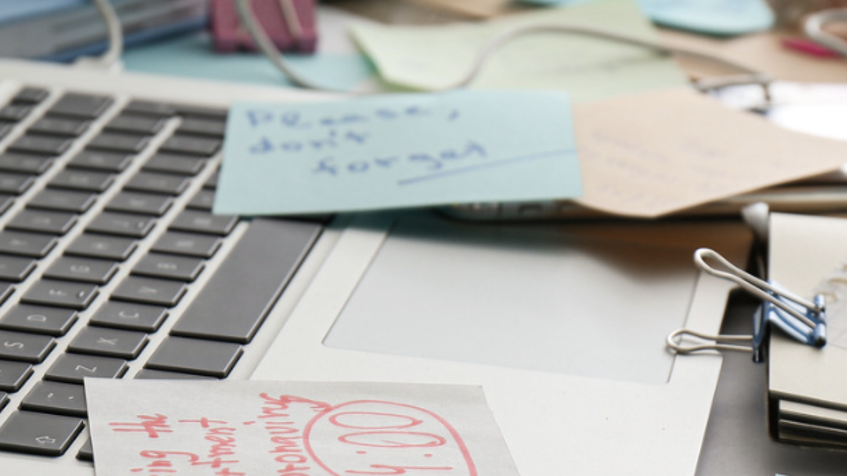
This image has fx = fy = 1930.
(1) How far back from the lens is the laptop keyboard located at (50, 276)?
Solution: 38.9 centimetres
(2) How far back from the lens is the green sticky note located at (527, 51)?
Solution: 52.6 centimetres
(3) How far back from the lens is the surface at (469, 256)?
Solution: 41.1 centimetres
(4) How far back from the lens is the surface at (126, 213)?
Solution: 41.5 centimetres
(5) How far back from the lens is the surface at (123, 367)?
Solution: 36.1 centimetres
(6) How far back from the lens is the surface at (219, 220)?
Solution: 41.5 centimetres
